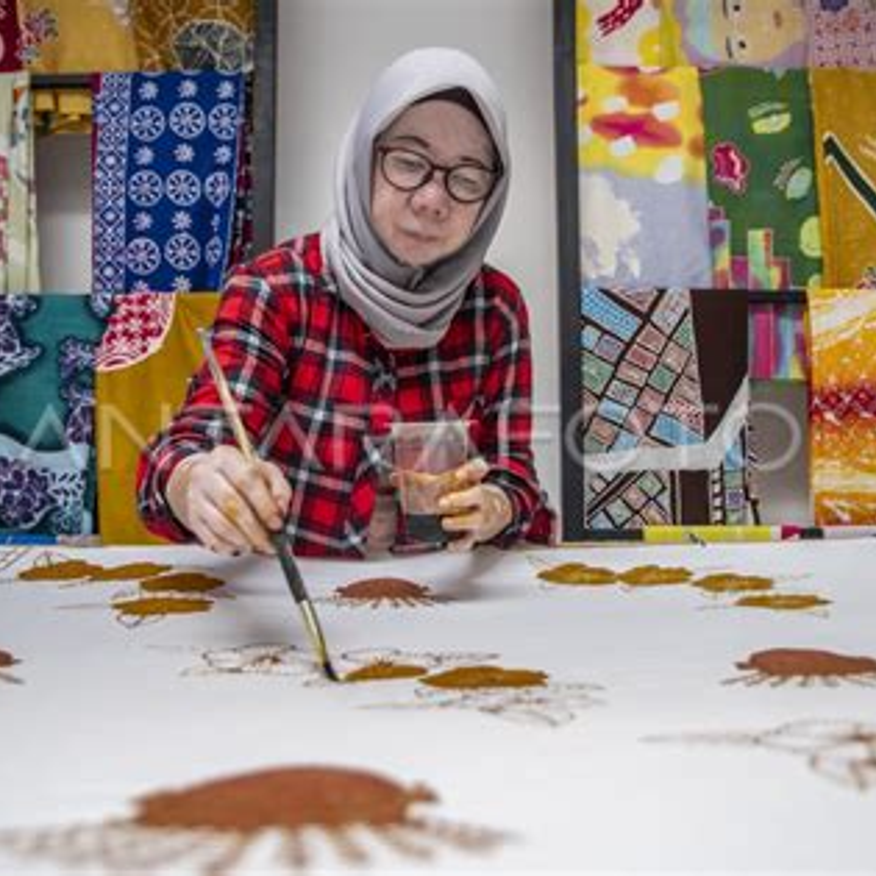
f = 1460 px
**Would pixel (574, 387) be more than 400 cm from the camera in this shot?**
no

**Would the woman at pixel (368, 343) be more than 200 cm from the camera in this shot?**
no

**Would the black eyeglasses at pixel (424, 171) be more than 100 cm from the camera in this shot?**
yes

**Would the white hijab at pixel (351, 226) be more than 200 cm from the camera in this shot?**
no

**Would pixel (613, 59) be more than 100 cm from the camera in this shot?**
yes

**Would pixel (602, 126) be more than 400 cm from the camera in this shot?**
no

